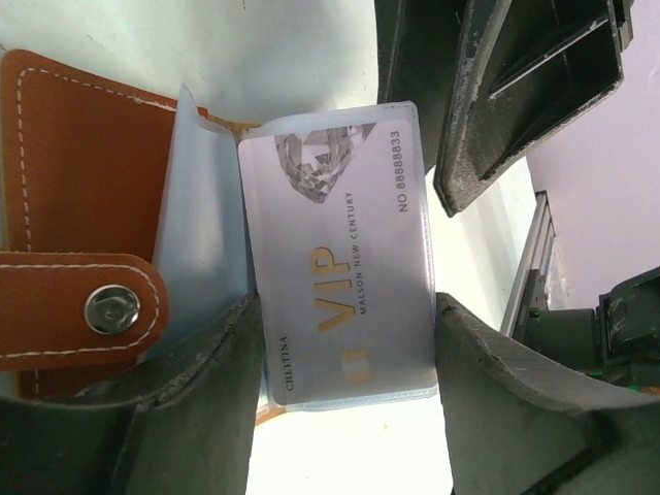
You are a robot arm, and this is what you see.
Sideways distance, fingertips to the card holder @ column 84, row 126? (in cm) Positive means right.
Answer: -6.5
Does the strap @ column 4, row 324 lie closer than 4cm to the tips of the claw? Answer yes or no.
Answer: No
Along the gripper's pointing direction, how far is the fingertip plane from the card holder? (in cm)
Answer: 1.0
